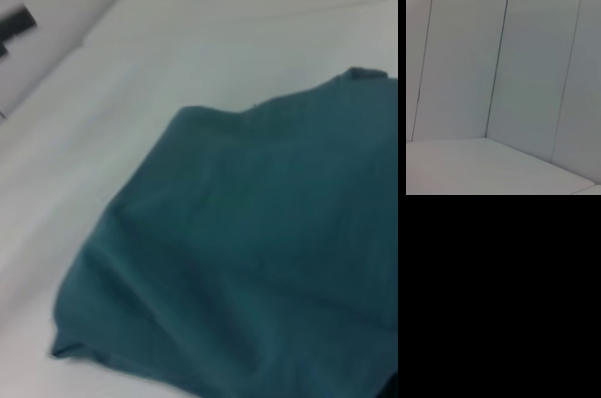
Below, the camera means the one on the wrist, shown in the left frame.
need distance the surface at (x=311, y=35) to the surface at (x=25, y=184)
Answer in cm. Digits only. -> 38.6
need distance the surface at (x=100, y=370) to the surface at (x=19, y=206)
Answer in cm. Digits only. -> 30.9
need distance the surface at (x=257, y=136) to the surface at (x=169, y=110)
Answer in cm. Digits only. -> 16.0
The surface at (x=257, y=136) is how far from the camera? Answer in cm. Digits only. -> 42.0
